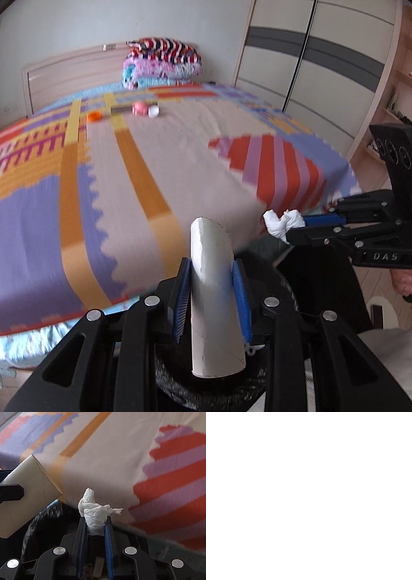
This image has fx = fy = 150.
Check the photo: how much farther is the black liner at (39, 525) than the point at (17, 567)? [mm] Leave out the unit. -> 223
Check the photo: how much farther is the point at (193, 538) than the crumpled white tissue at (96, 511)? [mm] Leave out the unit. -> 30
Check the photo: how much farther is the point at (171, 452) than the point at (109, 547)? [mm] Leave out the unit. -> 83
Check the photo: how much farther is the point at (19, 417) than the point at (122, 464)? [mm] Leave out the unit. -> 203
please estimate depth for the point at (111, 462)
[mm] Leave out the unit. -> 181
